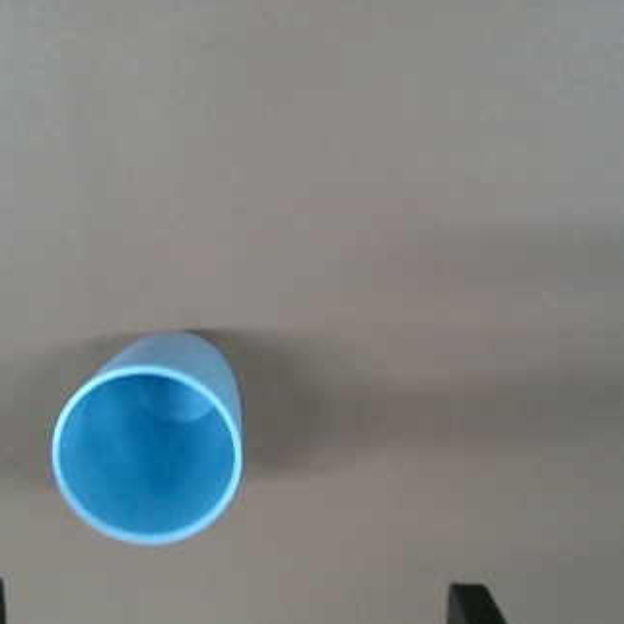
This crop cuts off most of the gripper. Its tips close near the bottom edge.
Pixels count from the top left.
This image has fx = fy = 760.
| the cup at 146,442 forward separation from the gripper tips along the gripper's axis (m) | 0.23 |
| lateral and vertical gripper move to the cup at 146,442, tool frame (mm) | left: 58; down: 27 |
